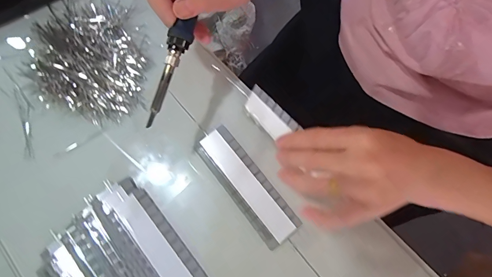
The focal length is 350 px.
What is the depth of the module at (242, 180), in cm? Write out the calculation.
Endpoints: (208, 133), (287, 238)
Actual size ≈ 13.2 cm
Size in the image = √((287 - 208)² + (238 - 133)²) = 131 px
Distance = focal length · actual size / size in the image = 350 · 13.2 / 131 = 35.3 cm
